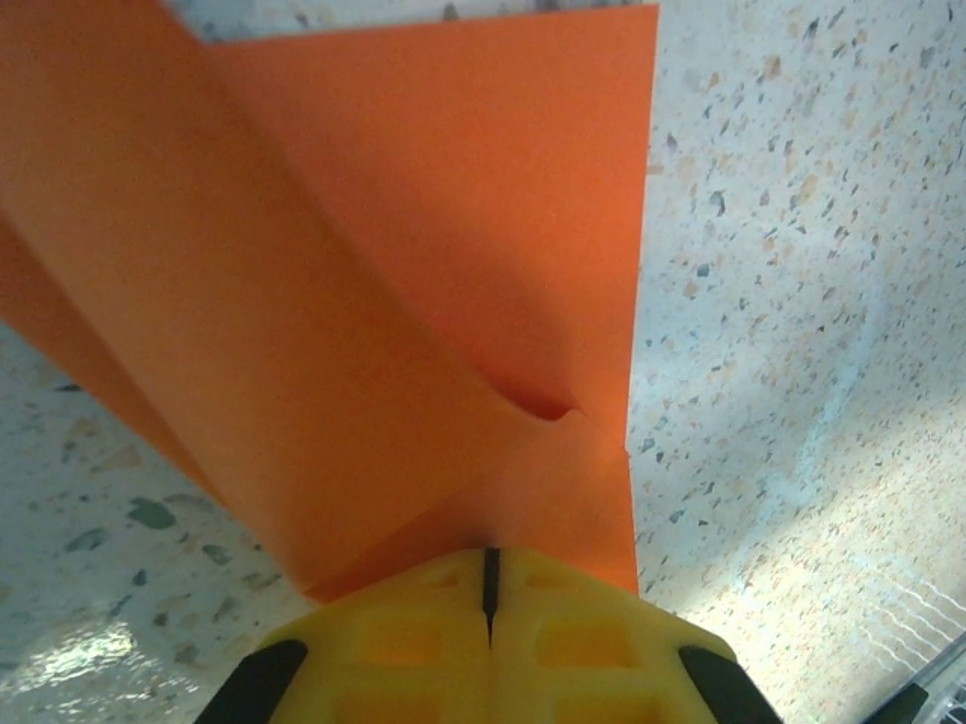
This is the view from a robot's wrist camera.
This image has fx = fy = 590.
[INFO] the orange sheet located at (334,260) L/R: left
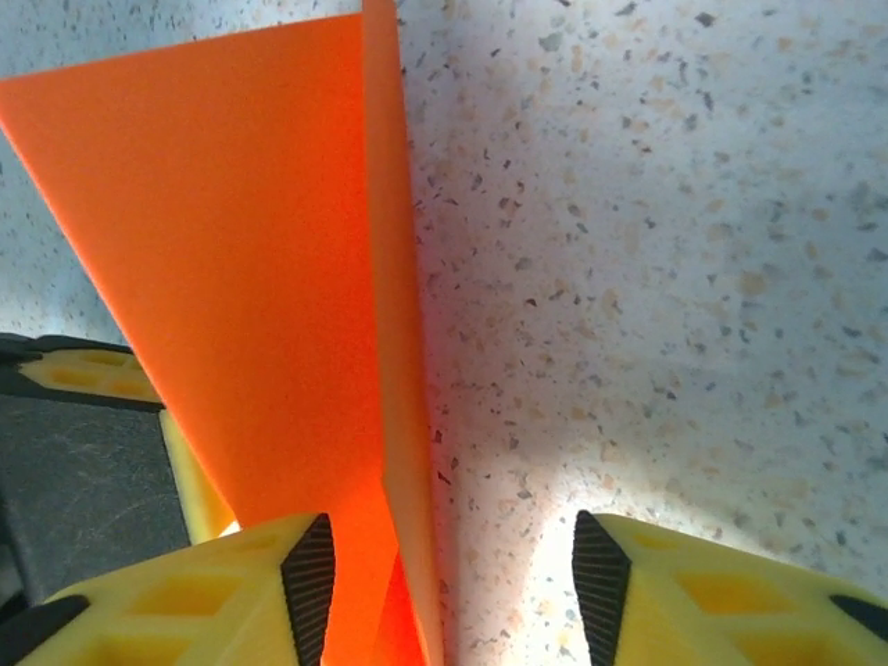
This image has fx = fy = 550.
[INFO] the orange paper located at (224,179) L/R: left
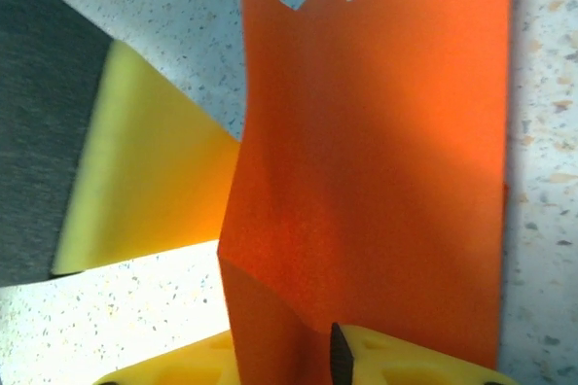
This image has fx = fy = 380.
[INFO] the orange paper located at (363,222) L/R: right
